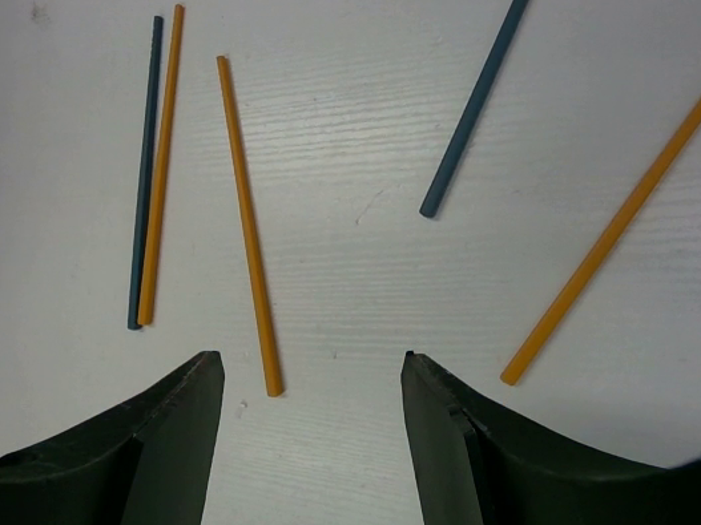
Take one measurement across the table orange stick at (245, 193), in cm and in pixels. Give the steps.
True size ≈ 18.5 cm
Edges: (225, 58), (276, 394)
Size in pixels = √((276 − 225)² + (394 − 58)²) = 340 px
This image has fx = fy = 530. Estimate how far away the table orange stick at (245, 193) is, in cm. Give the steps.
Distance from the camera = focal length × true size / size in pixels = 530 × 18.5 / 340 = 28.8 cm
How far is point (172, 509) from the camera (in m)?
0.098
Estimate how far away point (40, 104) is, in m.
0.352
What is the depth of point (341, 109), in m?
0.258
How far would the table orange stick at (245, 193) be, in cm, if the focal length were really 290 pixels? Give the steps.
Distance from the camera = focal length × true size / size in pixels = 290 × 18.5 / 340 = 15.8 cm
